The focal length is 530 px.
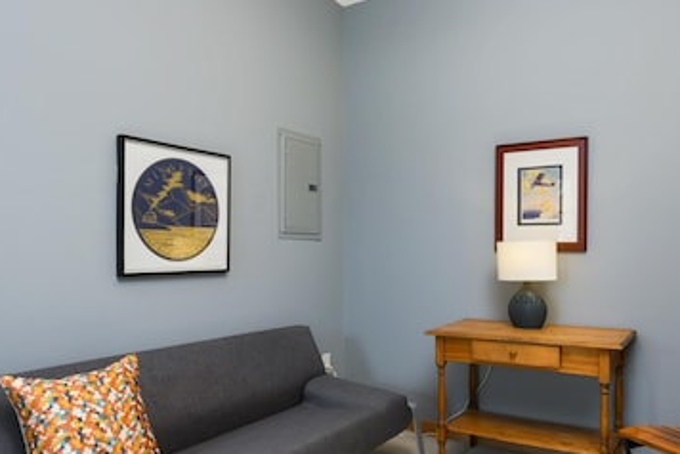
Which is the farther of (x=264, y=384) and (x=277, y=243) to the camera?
(x=277, y=243)

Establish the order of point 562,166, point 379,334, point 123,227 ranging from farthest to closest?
point 379,334, point 562,166, point 123,227

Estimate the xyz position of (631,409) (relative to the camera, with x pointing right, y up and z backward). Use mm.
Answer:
(1529, -957, -2576)

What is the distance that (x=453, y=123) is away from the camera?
10.7 feet

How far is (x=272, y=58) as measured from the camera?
3.20 metres

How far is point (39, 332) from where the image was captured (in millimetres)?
2117

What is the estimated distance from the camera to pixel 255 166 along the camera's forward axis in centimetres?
306

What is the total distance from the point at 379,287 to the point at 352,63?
1556 mm

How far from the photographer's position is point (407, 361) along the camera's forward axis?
337 centimetres

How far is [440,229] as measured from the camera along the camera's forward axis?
3271 millimetres

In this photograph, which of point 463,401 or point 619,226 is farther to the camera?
point 463,401

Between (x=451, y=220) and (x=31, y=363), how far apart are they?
226 cm

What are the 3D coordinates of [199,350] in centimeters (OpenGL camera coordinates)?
(-63, -57, -243)

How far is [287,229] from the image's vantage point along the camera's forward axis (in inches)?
128

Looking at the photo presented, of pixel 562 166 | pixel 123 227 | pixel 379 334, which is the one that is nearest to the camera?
pixel 123 227

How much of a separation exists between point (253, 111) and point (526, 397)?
7.42 feet

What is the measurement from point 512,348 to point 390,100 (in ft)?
6.05

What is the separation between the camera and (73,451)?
66.0 inches

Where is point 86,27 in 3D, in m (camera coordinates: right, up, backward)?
(-1.03, 0.81, -2.32)

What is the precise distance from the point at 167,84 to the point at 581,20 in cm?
219

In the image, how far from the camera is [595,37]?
9.15 ft

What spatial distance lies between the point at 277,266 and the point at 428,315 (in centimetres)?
100
